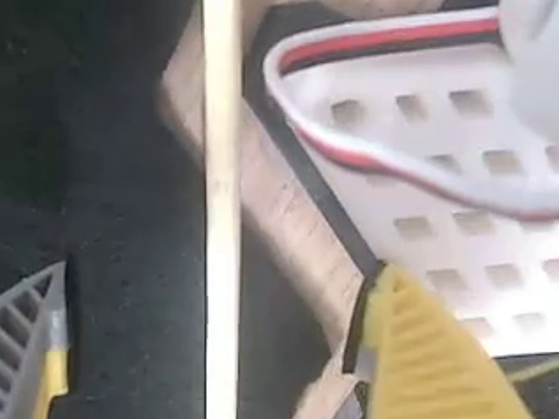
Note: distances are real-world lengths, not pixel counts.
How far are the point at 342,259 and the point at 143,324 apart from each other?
41mm

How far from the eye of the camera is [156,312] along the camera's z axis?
157 mm

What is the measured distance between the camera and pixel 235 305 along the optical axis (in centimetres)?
15.4

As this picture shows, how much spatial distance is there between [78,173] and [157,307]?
0.102 feet

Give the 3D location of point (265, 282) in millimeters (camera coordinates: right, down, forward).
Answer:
(-3, 14, 157)

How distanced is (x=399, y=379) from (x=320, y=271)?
0.054 metres

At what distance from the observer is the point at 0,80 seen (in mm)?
139

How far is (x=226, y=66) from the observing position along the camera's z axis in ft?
0.458

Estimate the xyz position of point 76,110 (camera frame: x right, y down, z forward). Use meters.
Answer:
(-0.037, -0.018, 0.142)

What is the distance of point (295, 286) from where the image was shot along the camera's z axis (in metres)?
0.158

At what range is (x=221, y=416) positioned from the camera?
0.522ft

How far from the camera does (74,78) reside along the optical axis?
0.140m

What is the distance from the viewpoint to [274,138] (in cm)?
14.8

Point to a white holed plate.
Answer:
(471, 252)

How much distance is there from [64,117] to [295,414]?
7.7 cm
